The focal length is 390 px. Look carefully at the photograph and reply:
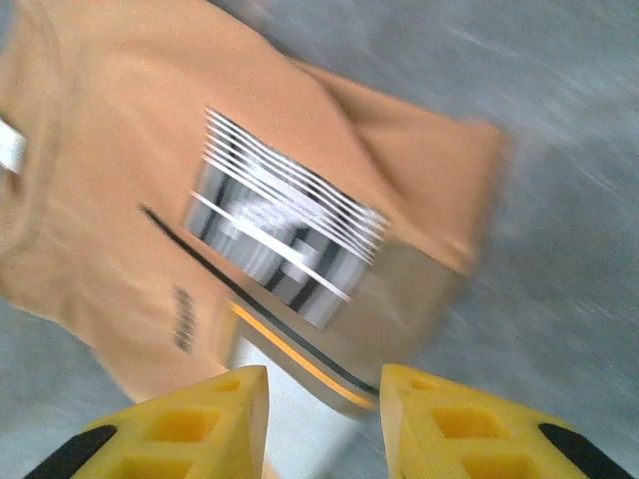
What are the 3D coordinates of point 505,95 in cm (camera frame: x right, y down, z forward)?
(5.5, -4.2, 11.3)

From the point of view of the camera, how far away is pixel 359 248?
13.7 centimetres

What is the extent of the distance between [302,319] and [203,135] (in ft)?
0.284

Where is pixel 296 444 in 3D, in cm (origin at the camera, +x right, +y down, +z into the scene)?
(-1.0, 9.1, 17.3)

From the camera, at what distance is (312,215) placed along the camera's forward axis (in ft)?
0.469

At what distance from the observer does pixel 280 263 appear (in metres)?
0.155

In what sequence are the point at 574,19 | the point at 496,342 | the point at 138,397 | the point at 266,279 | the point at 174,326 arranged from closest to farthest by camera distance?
the point at 574,19 → the point at 496,342 → the point at 266,279 → the point at 174,326 → the point at 138,397

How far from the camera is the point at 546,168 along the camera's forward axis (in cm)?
11.0

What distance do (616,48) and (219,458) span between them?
0.422ft

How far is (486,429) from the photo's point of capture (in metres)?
0.068

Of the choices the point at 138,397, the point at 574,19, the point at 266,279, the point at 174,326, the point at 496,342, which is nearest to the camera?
the point at 574,19

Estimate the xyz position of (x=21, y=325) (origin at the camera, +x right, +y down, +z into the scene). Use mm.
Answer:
(-252, 73, 331)

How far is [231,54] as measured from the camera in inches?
6.13

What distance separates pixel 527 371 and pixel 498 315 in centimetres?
1.9

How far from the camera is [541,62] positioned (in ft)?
0.353

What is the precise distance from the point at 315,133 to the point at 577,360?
109mm

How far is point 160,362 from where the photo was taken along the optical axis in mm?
212

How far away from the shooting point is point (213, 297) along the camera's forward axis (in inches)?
7.02

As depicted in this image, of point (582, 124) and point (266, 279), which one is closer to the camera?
point (582, 124)

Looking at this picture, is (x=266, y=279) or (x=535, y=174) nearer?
(x=535, y=174)

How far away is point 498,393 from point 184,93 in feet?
0.545

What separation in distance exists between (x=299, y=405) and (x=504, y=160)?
12.3cm

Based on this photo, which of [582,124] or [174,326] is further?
[174,326]
